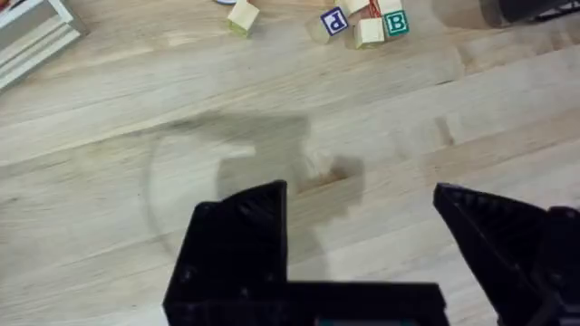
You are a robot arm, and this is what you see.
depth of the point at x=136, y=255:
42.6 centimetres
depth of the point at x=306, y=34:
45.0 centimetres
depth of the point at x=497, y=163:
48.4 centimetres
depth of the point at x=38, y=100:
41.1 centimetres
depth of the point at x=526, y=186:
49.0 centimetres
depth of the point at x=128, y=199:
42.4 centimetres
